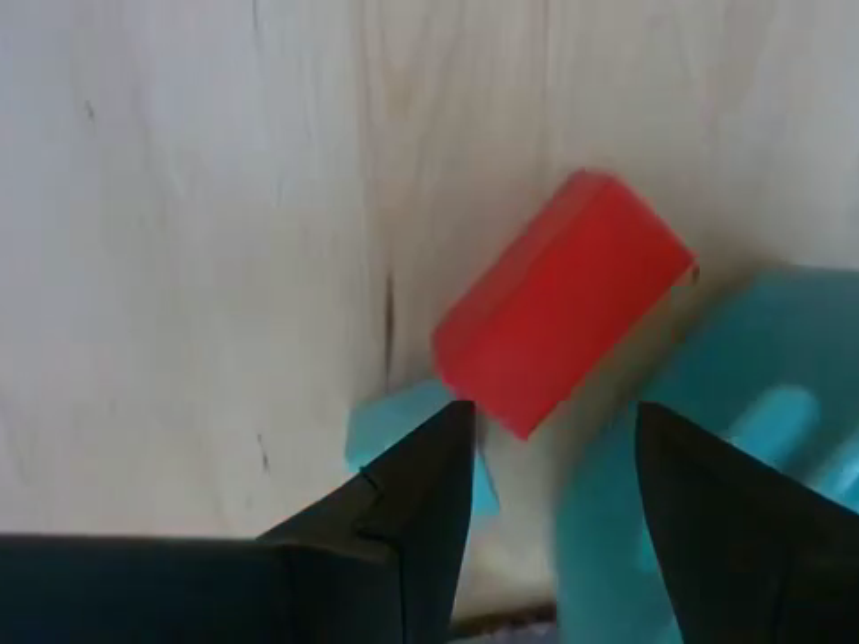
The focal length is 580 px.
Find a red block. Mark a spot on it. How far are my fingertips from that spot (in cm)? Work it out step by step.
Where the fingertips would meet: pixel (558, 428), depth ≈ 11.0 cm
Red block: pixel (561, 299), depth ≈ 13.9 cm
Forward = object depth − fingertip depth = 13.9 − 11.0 = 2.9 cm
Right of the fingertips ≈ 0.3 cm
Down from the fingertips ≈ -2.6 cm
Straight-line distance = √(forward² + right² + down²) = √(2.9² + 0.3² + (-2.6)²) = 3.9 cm
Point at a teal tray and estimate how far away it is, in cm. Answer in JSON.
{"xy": [858, 446], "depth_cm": 10.3}
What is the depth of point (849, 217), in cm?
18.1
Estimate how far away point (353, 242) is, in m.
0.15
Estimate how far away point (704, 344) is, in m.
0.17
